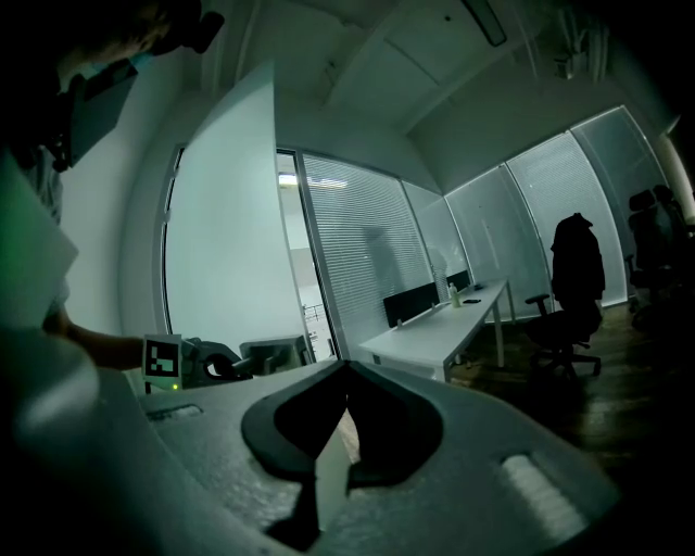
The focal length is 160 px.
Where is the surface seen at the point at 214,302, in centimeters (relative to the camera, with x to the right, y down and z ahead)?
(-67.0, 12.2, 67.4)

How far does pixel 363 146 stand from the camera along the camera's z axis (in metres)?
1.553

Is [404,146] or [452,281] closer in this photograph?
[452,281]

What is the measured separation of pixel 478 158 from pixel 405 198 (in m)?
1.528

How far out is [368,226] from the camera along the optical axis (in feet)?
4.341

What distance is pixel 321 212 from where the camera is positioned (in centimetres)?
111.9

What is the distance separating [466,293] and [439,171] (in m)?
2.094

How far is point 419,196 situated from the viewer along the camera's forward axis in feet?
6.209

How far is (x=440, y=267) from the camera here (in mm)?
1743

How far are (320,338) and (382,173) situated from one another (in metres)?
1.746

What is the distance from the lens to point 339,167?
1.311 metres

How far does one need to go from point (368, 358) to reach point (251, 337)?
0.741m

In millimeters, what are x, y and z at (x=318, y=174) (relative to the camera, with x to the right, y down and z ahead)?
(-243, -842, 1179)

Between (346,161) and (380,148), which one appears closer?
(346,161)

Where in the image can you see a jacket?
(576,283)

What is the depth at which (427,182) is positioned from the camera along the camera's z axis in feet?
6.960

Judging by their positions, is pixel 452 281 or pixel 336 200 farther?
pixel 452 281

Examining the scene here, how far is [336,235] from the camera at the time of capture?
3.743ft
